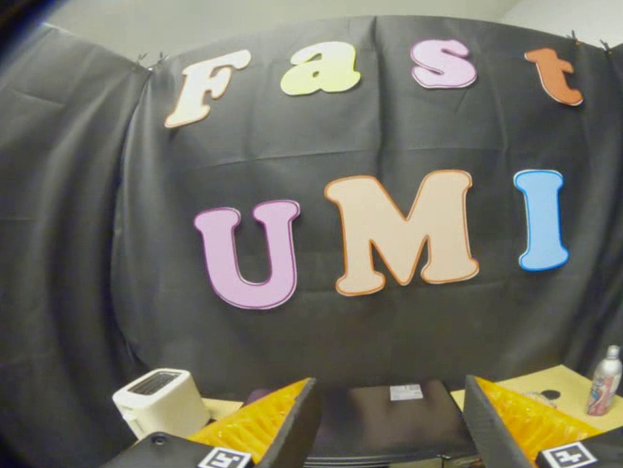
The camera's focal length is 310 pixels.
How long would a straight line from the surface at (270, 186) to the surface at (564, 59) be? Answer: 1.129 m.
depth of the surface at (550, 70) Answer: 0.663 m.
Depth to the surface at (600, 224), please. Answer: 0.593 m.
depth from camera for the surface at (564, 59) Answer: 0.653 m.
Estimate depth: the surface at (168, 256). Answer: 0.838 m.
